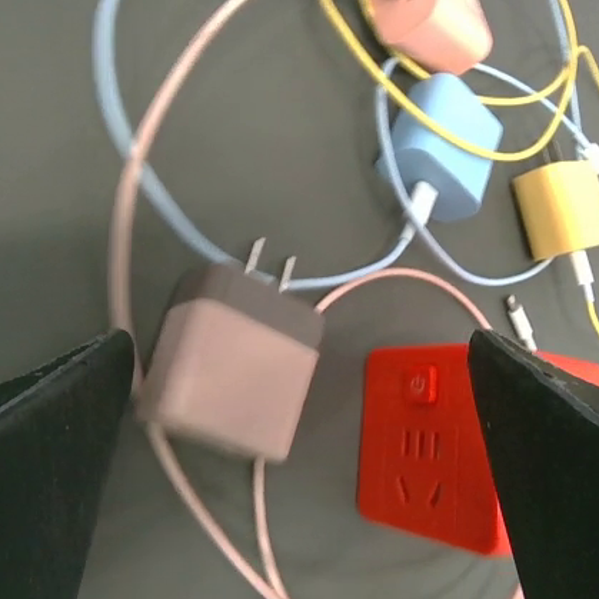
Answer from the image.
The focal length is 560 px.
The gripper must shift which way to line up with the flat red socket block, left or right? right
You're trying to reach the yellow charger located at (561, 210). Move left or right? right
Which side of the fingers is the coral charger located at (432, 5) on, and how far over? right 0.047 meters
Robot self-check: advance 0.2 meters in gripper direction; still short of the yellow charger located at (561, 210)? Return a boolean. false
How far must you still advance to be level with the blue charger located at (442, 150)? 0.088 meters
